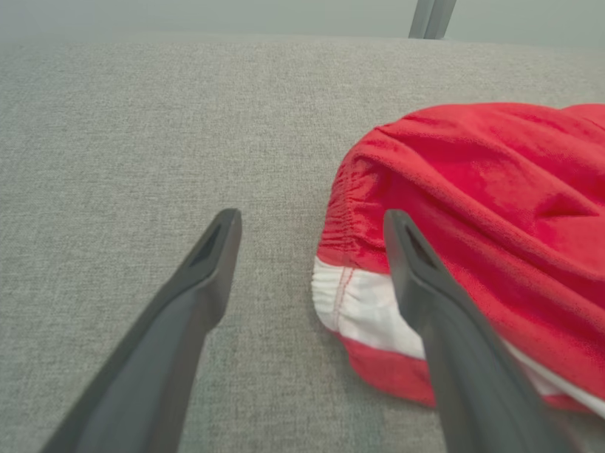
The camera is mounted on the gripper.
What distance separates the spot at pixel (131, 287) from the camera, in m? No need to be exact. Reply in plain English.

The spot at pixel (131, 287) has a depth from the camera of 0.15 m.

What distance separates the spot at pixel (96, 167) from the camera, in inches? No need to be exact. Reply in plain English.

The spot at pixel (96, 167) sits 8 in from the camera.

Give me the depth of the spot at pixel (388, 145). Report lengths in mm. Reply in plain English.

The spot at pixel (388, 145) appears at a camera distance of 130 mm.

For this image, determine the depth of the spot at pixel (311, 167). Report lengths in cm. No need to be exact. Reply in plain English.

From where the picture was taken, the spot at pixel (311, 167) is about 20 cm away.

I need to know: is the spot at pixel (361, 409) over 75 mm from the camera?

Yes

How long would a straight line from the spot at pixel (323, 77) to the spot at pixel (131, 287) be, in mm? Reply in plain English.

The vector from the spot at pixel (323, 77) to the spot at pixel (131, 287) has a length of 196 mm.

